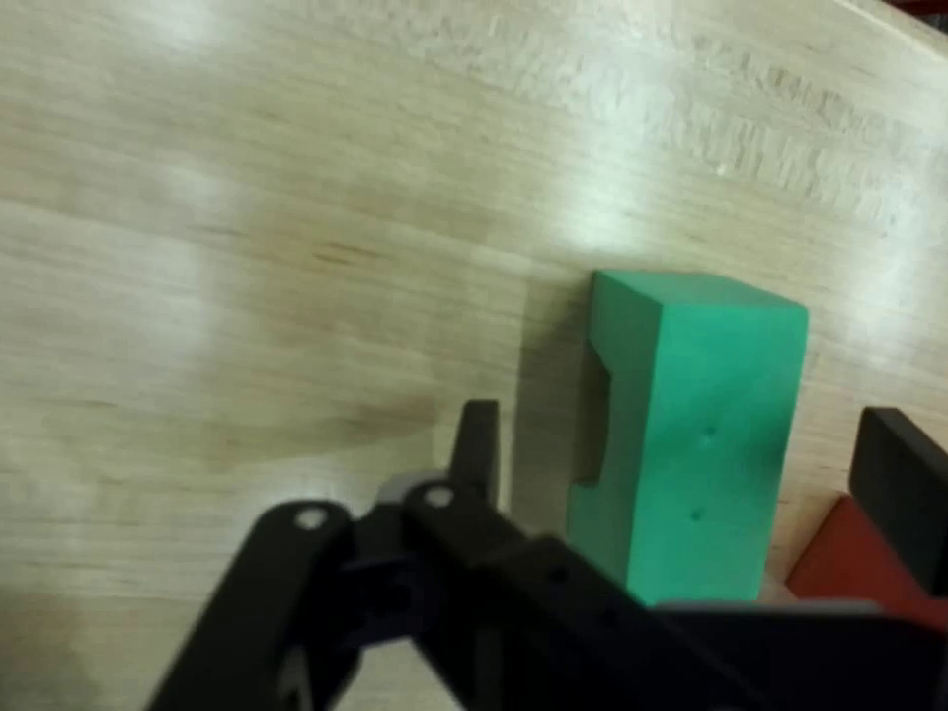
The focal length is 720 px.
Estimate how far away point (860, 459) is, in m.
0.16
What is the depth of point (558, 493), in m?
0.19
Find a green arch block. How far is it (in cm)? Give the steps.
Pixel: (718, 426)
Opposite edges: (606, 431), (785, 451)
Size in the image = √((785 − 606)² + (451 − 431)²) = 180 px
True size ≈ 3.9 cm
Depth = focal length × true size ÷ size in the image = 720 × 3.9 ÷ 180 = 15.6 cm
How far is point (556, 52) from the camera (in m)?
0.16
